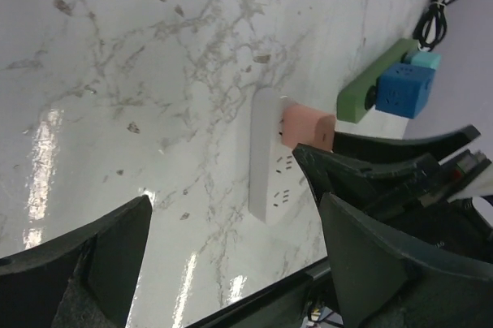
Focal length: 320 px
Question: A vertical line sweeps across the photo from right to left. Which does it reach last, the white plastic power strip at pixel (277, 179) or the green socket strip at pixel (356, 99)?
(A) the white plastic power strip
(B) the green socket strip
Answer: A

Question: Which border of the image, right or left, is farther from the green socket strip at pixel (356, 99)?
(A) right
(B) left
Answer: B

